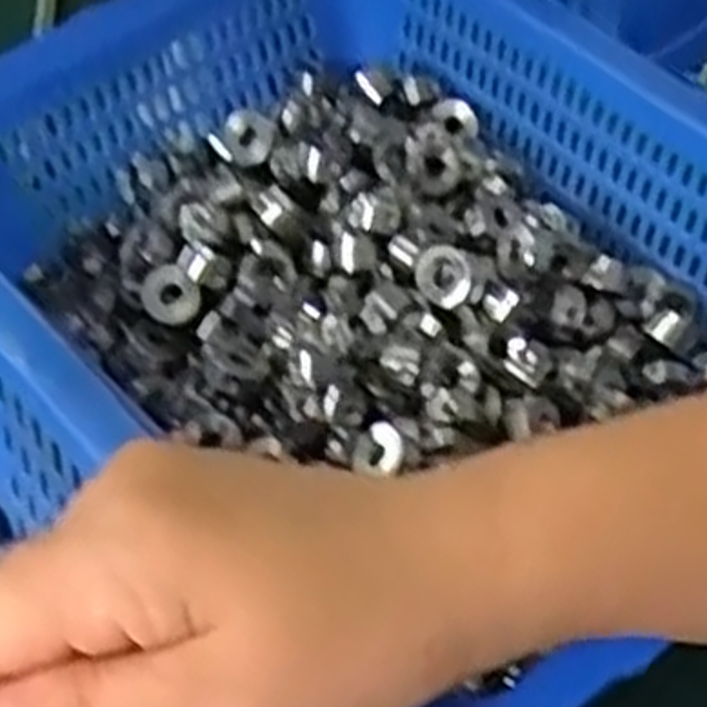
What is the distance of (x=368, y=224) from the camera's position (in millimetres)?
463

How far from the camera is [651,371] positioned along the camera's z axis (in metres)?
0.446

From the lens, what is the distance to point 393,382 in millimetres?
424

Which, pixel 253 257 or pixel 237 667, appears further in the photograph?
pixel 253 257

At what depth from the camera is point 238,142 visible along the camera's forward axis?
0.509 m

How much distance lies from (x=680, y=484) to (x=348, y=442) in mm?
144

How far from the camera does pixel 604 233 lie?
0.511 meters

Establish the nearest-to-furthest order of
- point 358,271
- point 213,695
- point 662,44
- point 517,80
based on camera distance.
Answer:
point 213,695 → point 358,271 → point 517,80 → point 662,44

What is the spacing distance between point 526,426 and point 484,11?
18.3cm

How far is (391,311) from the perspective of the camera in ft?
1.467

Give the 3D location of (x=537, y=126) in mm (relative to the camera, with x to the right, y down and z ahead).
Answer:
(71, -87, 518)

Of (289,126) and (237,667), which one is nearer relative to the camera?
(237,667)

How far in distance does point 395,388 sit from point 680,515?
0.150 metres

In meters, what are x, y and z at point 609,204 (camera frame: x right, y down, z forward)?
(0.097, -0.056, 0.503)

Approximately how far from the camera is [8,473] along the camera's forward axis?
44.6 centimetres

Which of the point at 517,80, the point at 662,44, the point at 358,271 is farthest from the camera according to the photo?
the point at 662,44

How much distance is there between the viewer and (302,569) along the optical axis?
0.261 m

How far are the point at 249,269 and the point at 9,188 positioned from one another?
0.342 ft

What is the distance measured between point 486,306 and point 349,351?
54 mm

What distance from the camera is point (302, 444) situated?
1.370 ft

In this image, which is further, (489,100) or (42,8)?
(42,8)

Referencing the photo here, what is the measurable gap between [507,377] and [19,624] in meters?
0.212

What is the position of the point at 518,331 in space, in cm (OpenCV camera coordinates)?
(5.7, -0.7, 45.4)
